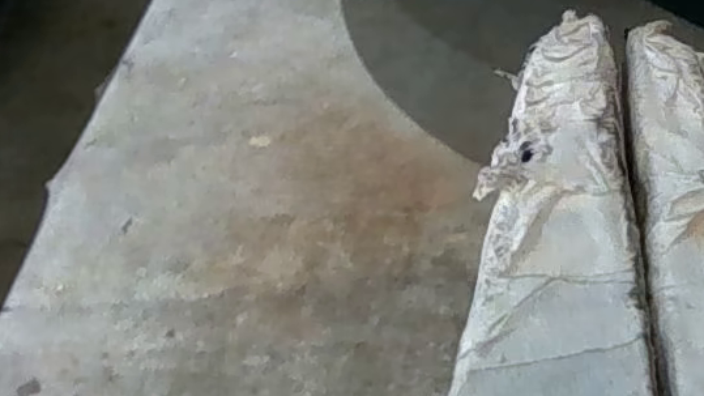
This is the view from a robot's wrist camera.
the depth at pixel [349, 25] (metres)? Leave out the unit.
1.147
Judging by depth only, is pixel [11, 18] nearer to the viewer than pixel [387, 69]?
No.
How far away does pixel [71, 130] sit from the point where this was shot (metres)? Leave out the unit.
1.155
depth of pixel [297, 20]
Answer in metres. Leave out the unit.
1.178
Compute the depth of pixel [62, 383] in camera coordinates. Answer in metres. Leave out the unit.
0.919
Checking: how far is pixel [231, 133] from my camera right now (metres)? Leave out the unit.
1.075
